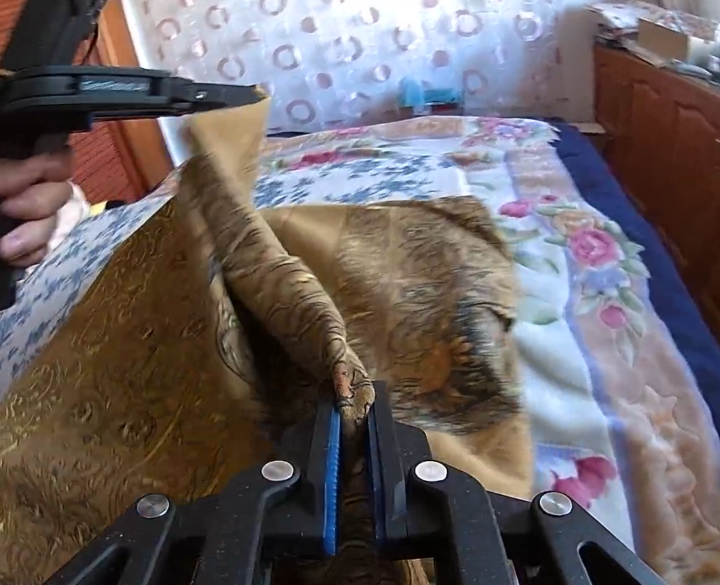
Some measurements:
Measured from the camera, the spot at (x=331, y=532) is 0.064 m away.
Along the camera's viewing axis, the spot at (x=408, y=486) is 0.074 m out.
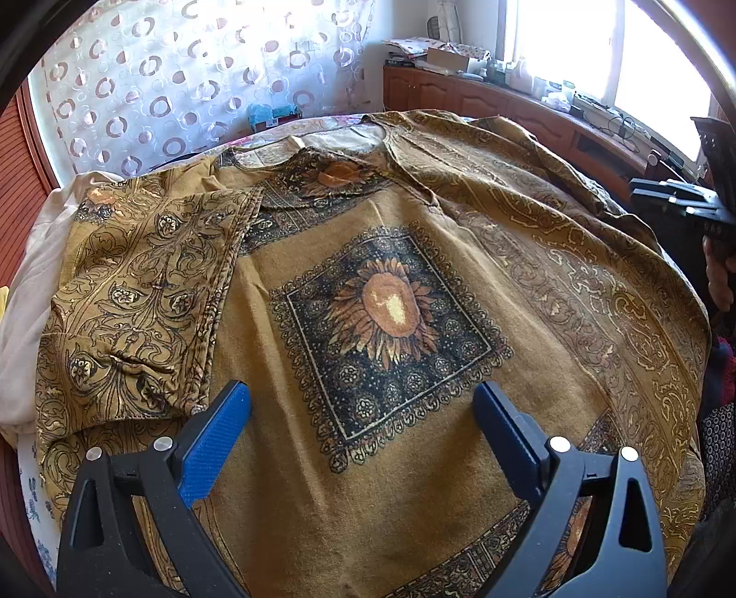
Measured from the camera, the spot at (x=192, y=152) is 1.311 m away.
Along the camera's viewing axis, the spot at (x=438, y=537) is 0.068 m out.
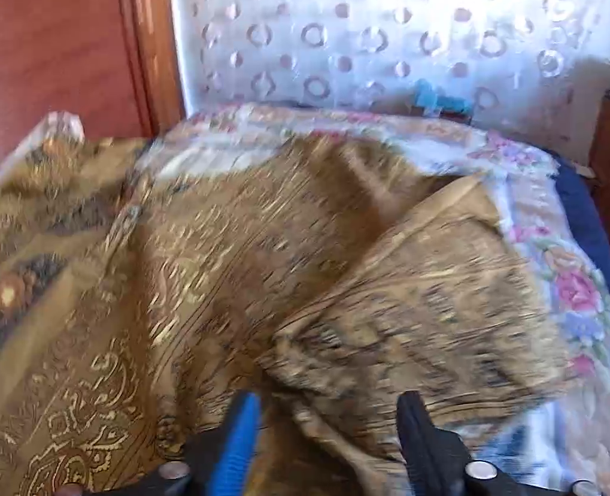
Measured from the camera, the spot at (x=127, y=454) is 0.139 m away.
Along the camera's viewing axis, the spot at (x=180, y=118) is 2.022 m out.
